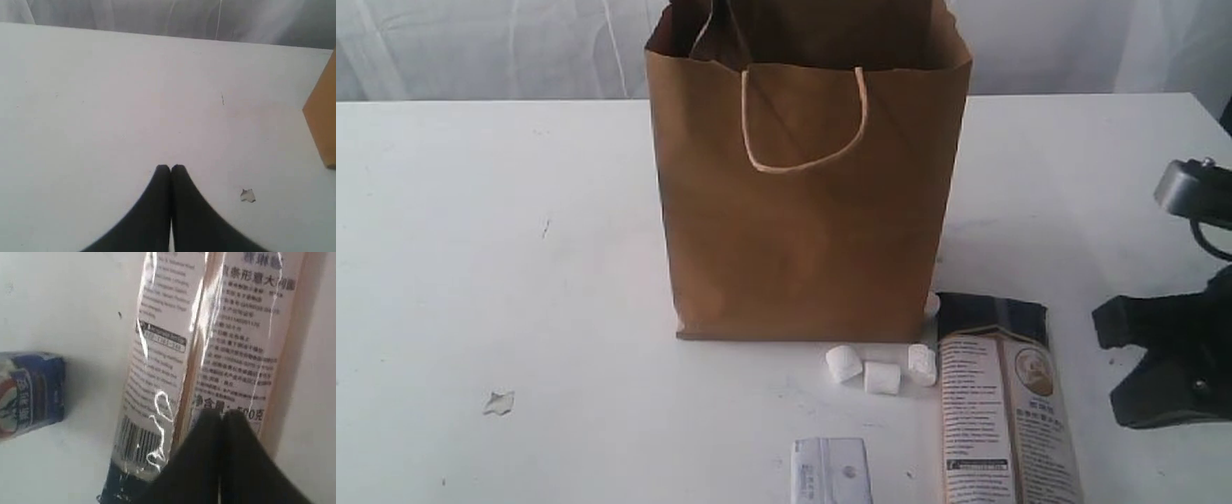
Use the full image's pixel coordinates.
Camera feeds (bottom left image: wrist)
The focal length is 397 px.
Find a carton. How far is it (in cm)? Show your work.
Pixel: (13, 400)
Endpoints: (15, 352), (15, 436)
Size in pixels = 436 - 352 = 84 px
Actual size ≈ 5.3 cm
Depth = focal length * actual size / size in pixels = 397 * 5.3 / 84 = 25.0 cm
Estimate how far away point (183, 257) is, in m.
0.212
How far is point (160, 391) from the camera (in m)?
0.225
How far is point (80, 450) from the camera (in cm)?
28.4
